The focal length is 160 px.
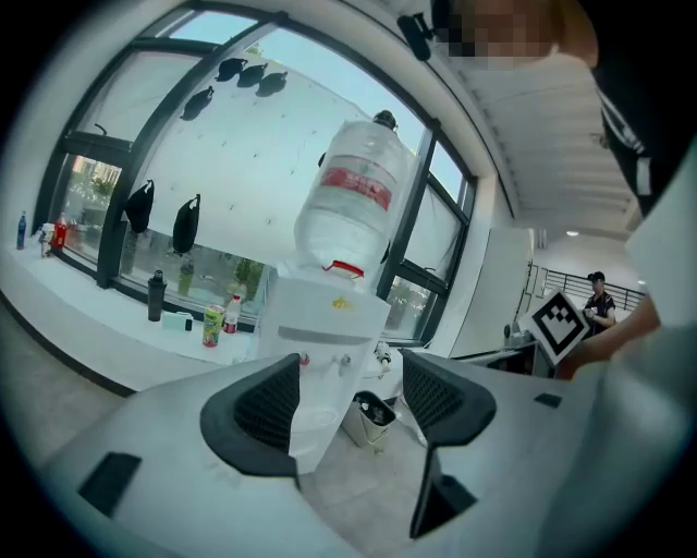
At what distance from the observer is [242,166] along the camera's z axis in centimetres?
65.2

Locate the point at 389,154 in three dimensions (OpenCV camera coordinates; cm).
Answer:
(9.8, -33.1, 37.8)

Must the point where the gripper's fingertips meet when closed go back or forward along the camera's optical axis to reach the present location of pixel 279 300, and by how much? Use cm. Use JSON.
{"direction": "forward", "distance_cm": 17.3}

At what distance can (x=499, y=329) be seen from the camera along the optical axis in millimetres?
1125

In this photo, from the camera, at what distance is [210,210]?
63.0 cm

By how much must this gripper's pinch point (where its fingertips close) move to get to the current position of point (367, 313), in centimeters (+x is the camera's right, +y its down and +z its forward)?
(2.6, 3.4, 27.3)

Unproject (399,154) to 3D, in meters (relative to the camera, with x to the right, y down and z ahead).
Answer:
(0.132, -0.354, 0.400)

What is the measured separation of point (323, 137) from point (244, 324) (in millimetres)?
1167

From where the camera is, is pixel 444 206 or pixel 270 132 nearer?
pixel 270 132

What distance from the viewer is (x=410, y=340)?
1.571 metres

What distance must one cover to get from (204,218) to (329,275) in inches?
30.23

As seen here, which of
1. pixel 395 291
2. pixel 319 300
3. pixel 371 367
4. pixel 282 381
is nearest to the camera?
pixel 282 381

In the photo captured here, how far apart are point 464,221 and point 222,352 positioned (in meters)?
2.266

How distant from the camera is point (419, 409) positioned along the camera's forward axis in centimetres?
6.6

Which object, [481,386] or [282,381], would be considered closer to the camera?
[481,386]

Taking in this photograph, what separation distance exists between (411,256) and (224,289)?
4.220 feet

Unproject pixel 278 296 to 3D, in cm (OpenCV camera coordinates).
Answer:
(-13.6, 3.7, 28.1)

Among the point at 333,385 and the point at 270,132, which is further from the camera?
the point at 270,132

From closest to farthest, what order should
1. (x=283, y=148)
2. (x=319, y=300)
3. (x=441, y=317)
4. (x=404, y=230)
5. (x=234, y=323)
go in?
(x=319, y=300) < (x=234, y=323) < (x=283, y=148) < (x=404, y=230) < (x=441, y=317)

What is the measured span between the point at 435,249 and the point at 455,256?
15.99 inches

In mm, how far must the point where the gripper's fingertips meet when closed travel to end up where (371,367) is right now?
971

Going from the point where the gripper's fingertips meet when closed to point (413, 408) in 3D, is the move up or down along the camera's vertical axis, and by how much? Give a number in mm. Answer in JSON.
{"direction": "down", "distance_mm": 17}

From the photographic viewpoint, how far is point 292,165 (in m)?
0.774

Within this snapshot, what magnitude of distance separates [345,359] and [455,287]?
1639 mm

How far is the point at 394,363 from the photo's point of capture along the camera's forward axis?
1.076 metres

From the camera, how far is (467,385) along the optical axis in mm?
45

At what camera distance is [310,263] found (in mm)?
390
